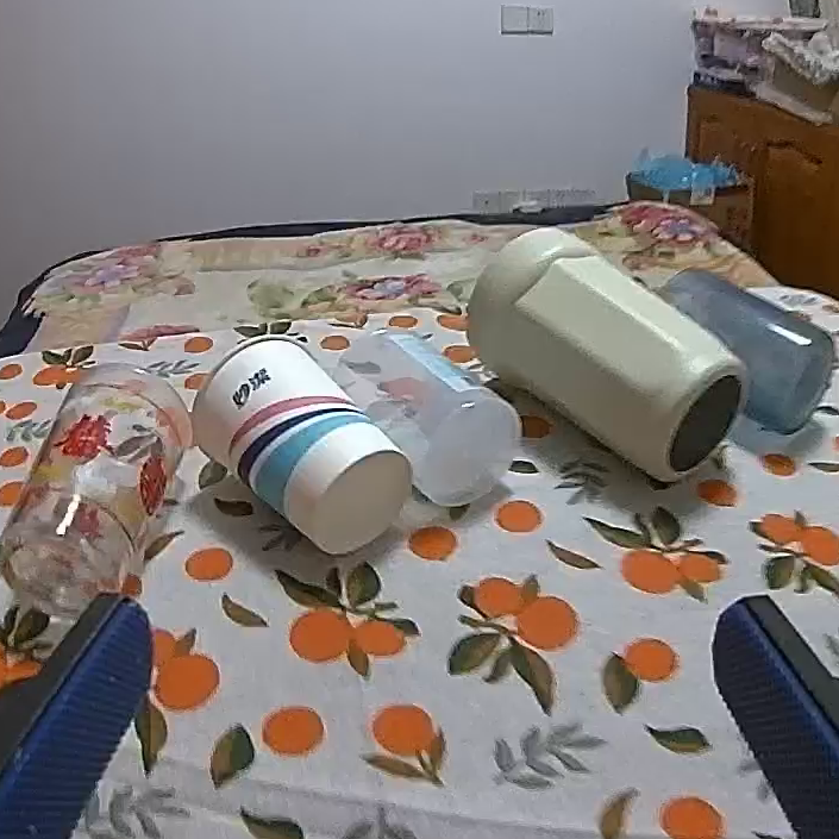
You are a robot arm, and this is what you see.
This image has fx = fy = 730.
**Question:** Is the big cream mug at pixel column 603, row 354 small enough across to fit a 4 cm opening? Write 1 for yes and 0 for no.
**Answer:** 0

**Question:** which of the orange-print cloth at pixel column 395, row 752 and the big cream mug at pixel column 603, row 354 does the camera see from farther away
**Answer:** The big cream mug

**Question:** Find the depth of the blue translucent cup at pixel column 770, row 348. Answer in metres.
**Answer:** ~0.360 m

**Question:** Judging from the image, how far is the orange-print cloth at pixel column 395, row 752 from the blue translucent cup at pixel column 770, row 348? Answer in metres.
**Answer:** ~0.277 m

